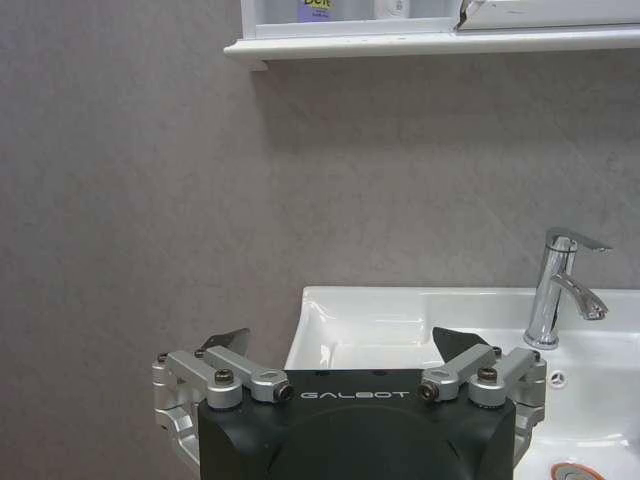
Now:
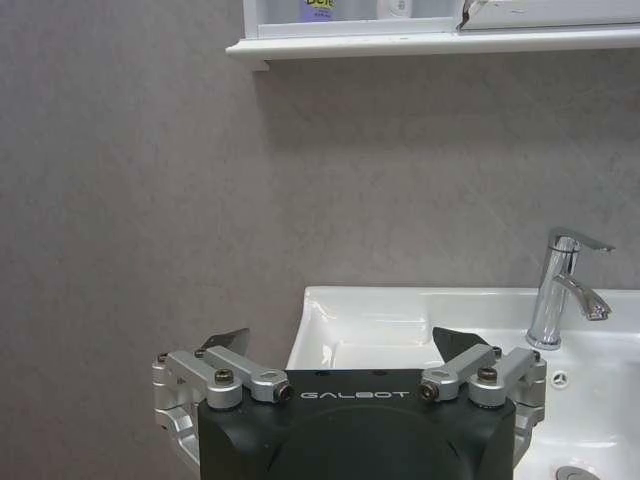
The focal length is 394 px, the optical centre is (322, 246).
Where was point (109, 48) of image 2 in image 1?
[107, 48]
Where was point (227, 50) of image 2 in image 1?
[225, 50]
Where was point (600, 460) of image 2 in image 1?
[599, 459]
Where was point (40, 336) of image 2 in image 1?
[39, 336]
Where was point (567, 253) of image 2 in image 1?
[564, 253]
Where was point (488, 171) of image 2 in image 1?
[486, 171]
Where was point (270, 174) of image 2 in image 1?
[268, 174]
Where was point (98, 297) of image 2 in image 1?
[97, 297]
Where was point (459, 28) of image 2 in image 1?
[456, 28]
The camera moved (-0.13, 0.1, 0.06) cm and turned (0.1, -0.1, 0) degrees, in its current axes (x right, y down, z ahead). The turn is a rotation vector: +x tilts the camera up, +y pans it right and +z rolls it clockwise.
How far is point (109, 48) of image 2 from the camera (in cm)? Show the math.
In image 1: (107, 48)
Lens distortion: small
Without the rotation = (107, 48) rotated by (-0.1, 0.1, 0) degrees = (108, 49)
Shift in x = 108 - 109 = -1 px, too small to triangulate
Depth by eye ≈ 62.1 cm
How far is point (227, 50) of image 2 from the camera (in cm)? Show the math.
In image 1: (225, 50)
Lens distortion: small
Without the rotation = (225, 50) rotated by (-0.1, 0.1, 0) degrees = (226, 51)
Shift in x = 226 - 227 = -1 px, too small to triangulate
Depth by eye ≈ 49.2 cm
